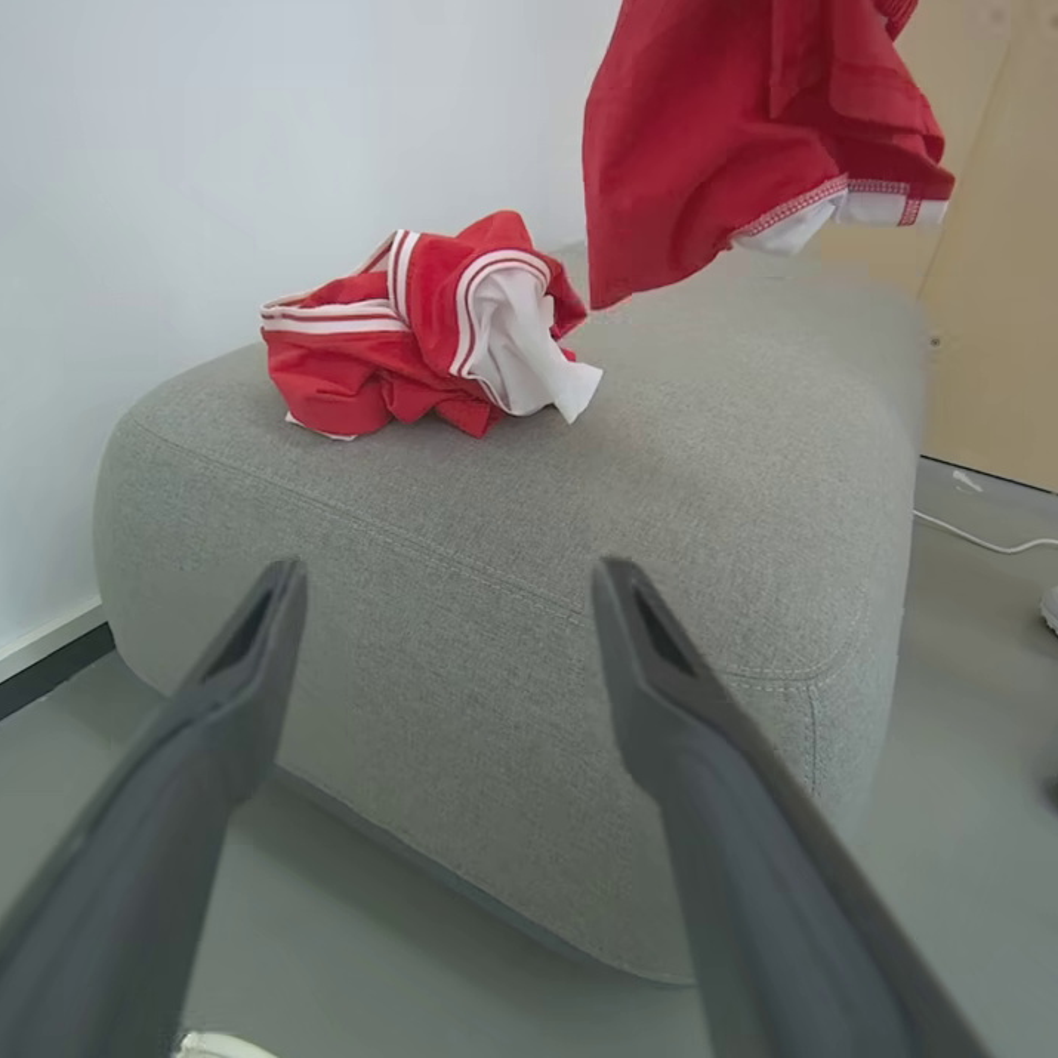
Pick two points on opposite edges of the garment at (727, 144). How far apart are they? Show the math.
Physical size ≈ 15.4 cm
Opposite edges: (581, 152), (943, 134)
Size in pixels = √((943 − 581)² + (152 − 134)²) = 362 px
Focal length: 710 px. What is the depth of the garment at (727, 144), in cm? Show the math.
Depth = focal length × physical size ÷ size in pixels = 710 × 15.4 ÷ 362 = 30.2 cm
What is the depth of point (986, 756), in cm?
74.9
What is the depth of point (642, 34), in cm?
30.3
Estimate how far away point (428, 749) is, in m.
0.437
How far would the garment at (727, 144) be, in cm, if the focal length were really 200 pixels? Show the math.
Depth = focal length × physical size ÷ size in pixels = 200 × 15.4 ÷ 362 = 8.5 cm
